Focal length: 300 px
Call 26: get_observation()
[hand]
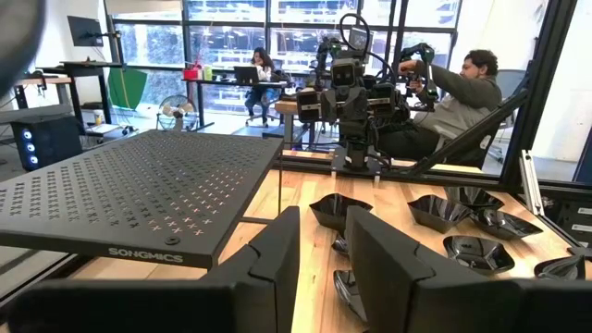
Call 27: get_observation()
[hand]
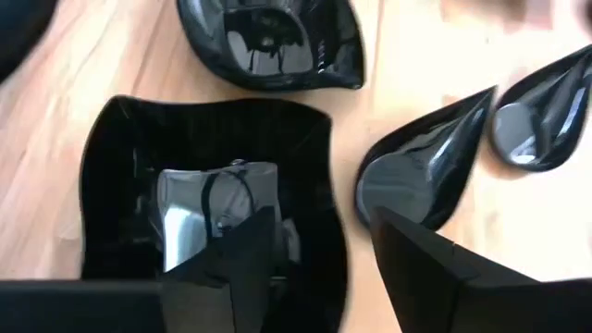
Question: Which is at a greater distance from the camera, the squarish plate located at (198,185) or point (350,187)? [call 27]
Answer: Point (350,187).

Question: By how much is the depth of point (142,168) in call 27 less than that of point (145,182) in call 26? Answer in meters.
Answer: 0.170 m.

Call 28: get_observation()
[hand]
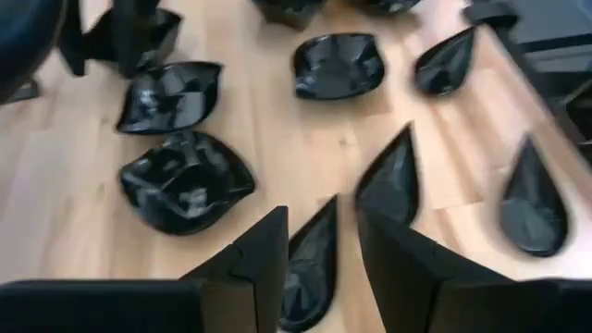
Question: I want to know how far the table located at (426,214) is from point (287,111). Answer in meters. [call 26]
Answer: 1.619 m.

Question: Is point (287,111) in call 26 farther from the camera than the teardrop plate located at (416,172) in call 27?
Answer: Yes.

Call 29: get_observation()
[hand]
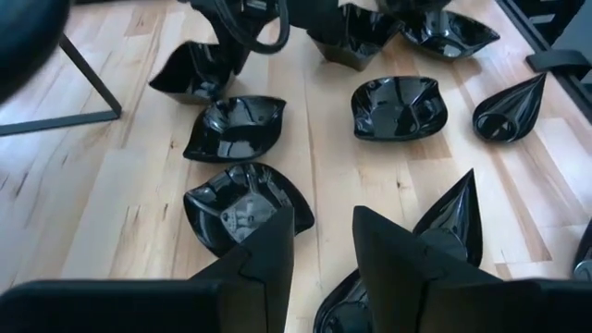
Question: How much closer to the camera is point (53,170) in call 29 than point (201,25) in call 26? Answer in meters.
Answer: 3.694 m.

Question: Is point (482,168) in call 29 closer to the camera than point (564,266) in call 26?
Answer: Yes.

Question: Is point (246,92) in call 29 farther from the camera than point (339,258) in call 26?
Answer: No.

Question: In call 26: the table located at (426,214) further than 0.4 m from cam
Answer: Yes.

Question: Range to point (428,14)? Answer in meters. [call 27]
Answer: 0.200 m.

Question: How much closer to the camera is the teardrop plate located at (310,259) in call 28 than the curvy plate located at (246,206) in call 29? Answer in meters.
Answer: 0.037 m.

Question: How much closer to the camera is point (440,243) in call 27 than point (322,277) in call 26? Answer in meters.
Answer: 0.327 m.

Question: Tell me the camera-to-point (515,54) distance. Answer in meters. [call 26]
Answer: 3.341 m.

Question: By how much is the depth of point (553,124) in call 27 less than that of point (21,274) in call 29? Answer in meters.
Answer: 0.077 m.

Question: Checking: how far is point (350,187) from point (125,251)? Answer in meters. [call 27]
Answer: 0.103 m.

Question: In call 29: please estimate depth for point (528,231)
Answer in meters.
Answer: 0.240 m.

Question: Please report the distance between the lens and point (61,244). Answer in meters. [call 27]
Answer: 0.122 m.

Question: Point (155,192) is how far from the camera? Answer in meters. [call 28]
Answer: 0.229 m.

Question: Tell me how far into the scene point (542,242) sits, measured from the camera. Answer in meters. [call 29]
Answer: 0.234 m.

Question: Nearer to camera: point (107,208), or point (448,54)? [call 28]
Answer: Point (107,208).

